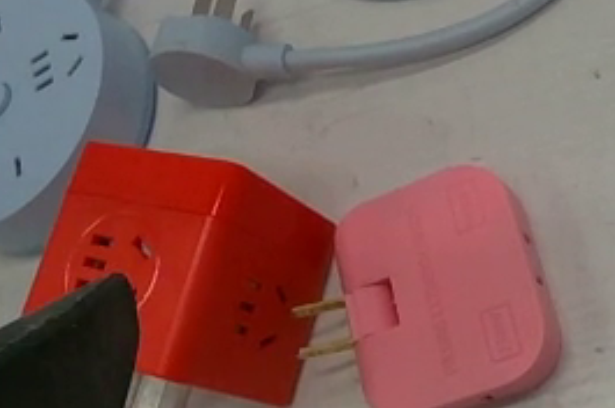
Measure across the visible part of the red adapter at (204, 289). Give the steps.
Real span ≈ 7.0 cm
Endpoints: (46, 246), (290, 313)
Apparent span = √((290 - 46)² + (313 - 246)²) = 253 px
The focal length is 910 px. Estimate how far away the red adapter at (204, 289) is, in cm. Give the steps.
Depth = focal length × real span / apparent span = 910 × 7.0 / 253 = 25.2 cm
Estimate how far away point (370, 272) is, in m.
0.259
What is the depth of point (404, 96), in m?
0.294
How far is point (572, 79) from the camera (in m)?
0.272
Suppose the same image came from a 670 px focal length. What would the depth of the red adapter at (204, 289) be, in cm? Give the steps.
Depth = focal length × real span / apparent span = 670 × 7.0 / 253 = 18.5 cm
